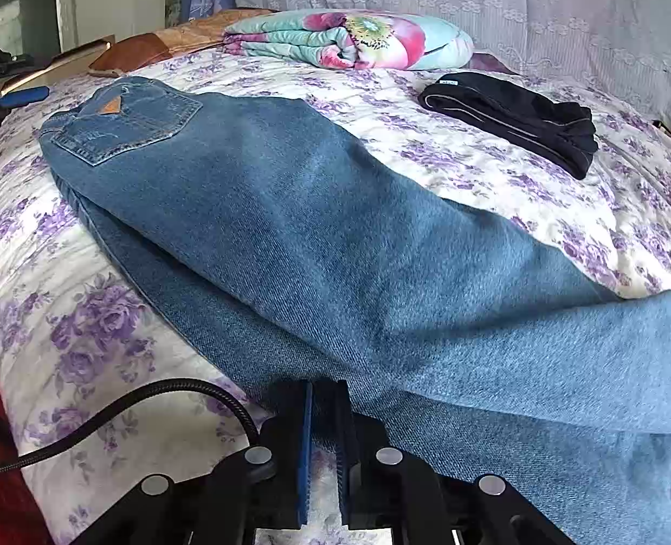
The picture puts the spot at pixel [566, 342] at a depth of 0.124m.
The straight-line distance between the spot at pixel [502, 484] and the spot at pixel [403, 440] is 0.046m.
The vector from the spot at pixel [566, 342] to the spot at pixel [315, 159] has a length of 0.159m.
